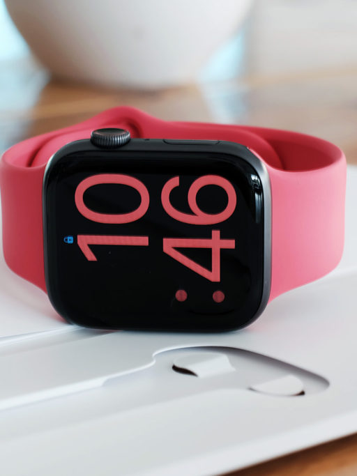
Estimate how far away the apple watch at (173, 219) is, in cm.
23.2
